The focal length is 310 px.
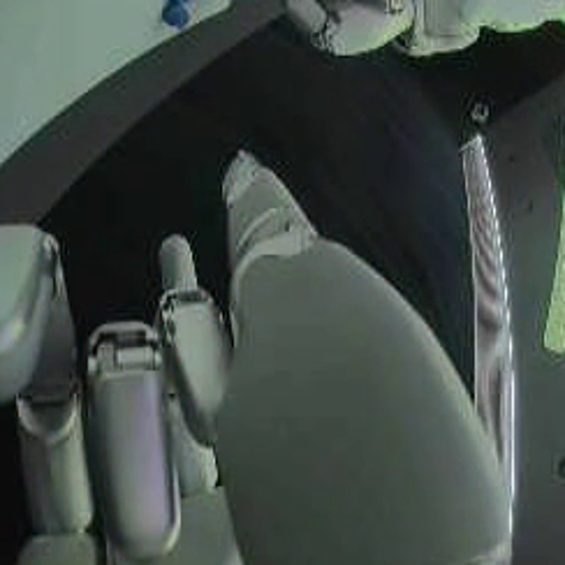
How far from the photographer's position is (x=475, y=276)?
6.992 feet

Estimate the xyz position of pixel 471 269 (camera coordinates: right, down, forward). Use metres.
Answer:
(1.448, -0.089, 2.162)

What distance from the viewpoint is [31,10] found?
0.11 metres

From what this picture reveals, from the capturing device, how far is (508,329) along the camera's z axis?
1.76 metres

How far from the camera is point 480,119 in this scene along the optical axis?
276.8 centimetres

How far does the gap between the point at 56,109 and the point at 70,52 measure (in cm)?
4.4

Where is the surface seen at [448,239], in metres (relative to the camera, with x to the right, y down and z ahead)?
(1.127, -0.240, 1.964)

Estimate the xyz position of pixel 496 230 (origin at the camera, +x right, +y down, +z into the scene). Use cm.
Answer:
(170.5, -34.5, 215.7)

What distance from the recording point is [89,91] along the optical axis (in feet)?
0.71

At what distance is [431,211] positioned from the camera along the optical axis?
1889mm

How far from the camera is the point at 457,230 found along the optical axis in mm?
2137

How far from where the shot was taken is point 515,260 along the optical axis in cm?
192.4

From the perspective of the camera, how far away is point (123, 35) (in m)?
0.21
